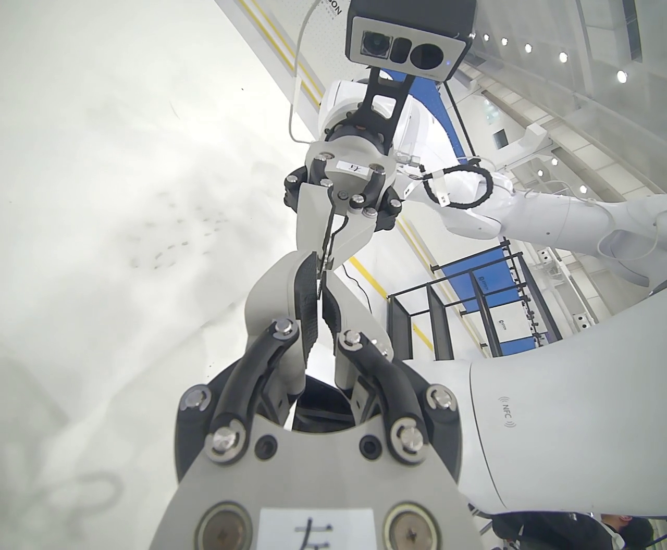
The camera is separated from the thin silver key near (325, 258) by 143 millimetres.
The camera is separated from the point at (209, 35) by 385 millimetres.
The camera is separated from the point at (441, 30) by 118 millimetres.
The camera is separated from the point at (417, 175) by 255 millimetres.
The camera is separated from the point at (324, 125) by 237 millimetres.
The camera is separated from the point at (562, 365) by 313 millimetres.
